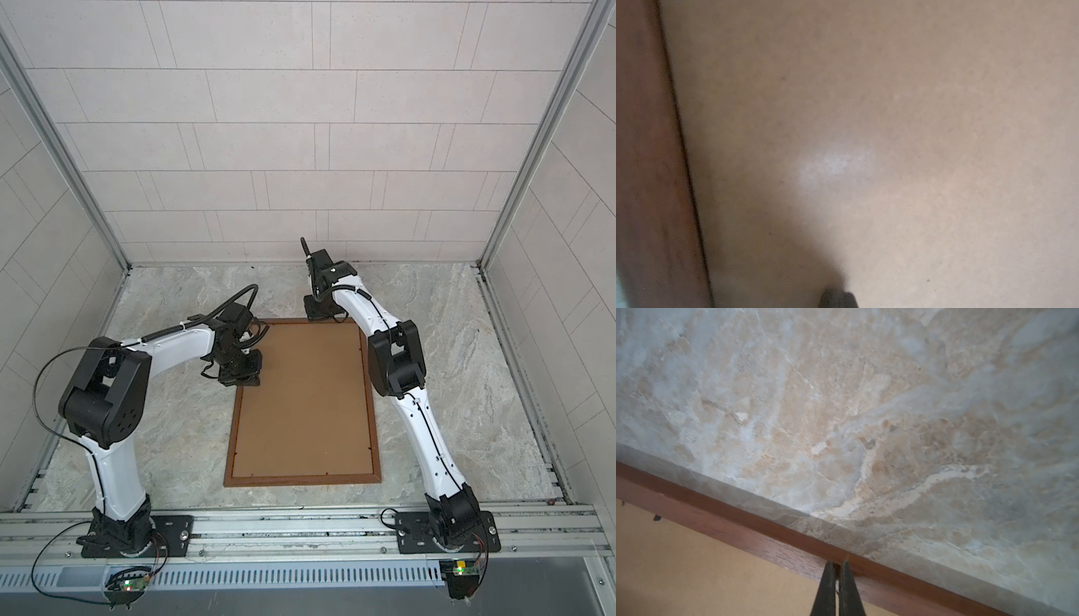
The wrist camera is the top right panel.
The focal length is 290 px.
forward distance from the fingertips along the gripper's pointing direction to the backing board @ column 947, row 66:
0.7 cm
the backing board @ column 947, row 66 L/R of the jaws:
right
